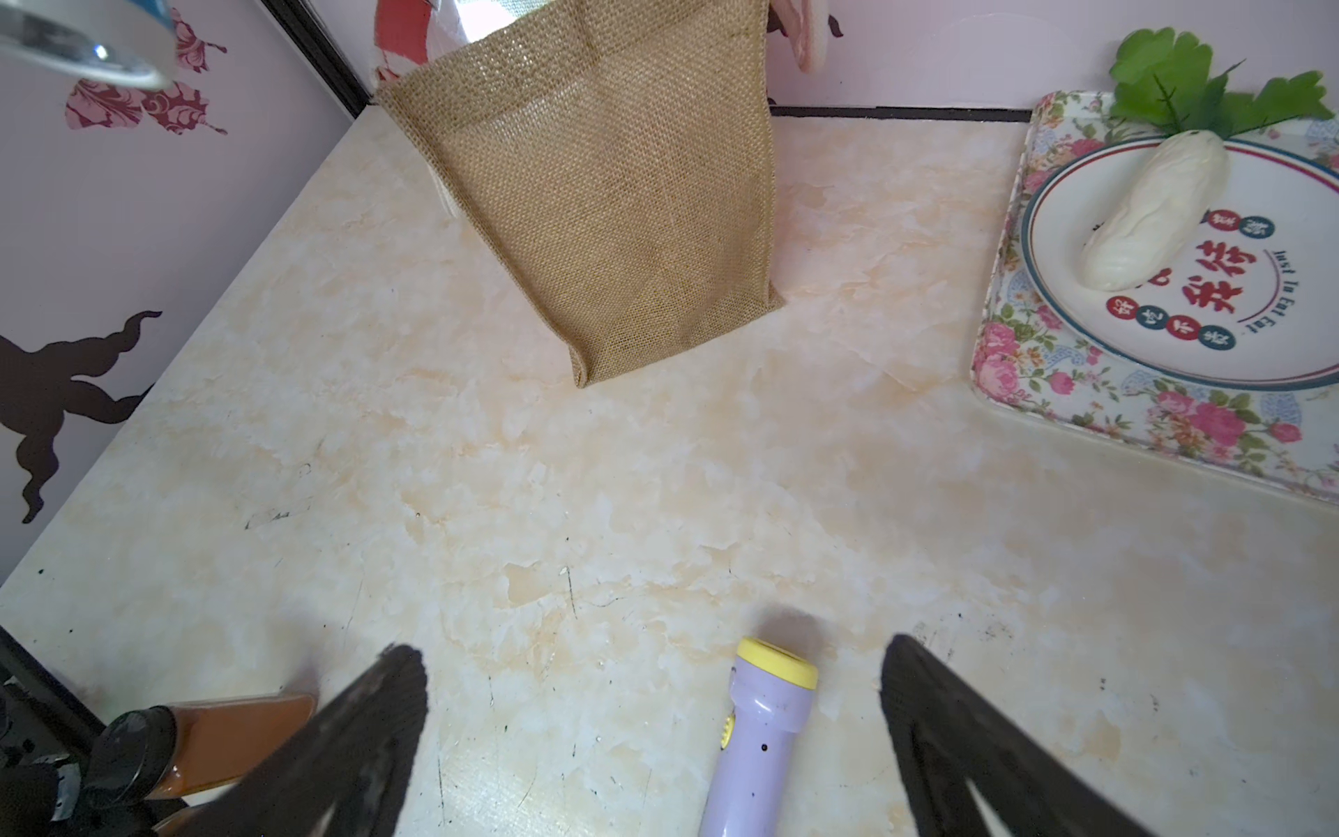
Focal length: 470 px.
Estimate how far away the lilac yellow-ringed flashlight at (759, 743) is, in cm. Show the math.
Real size ≈ 3.6 cm
Opposite edges: (722, 736), (791, 750)
Apparent size = √((791 − 722)² + (750 − 736)²) = 70 px
Depth = focal length × real size / apparent size = 470 × 3.6 / 70 = 24.2 cm
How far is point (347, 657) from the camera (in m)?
0.361
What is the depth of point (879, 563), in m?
0.306
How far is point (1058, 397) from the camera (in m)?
0.319
